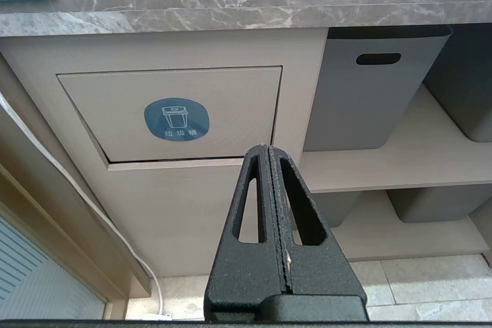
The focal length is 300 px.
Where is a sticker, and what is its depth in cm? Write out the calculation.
Position in the image: (175, 115)
Edges: (145, 119), (208, 119)
Apparent size = 208 - 145 = 63 px
Actual size: about 9.9 cm
Depth = focal length * actual size / apparent size = 300 * 9.9 / 63 = 47.1 cm
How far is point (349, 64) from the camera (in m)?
0.53
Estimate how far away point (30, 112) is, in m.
0.42
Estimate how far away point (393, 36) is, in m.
0.49
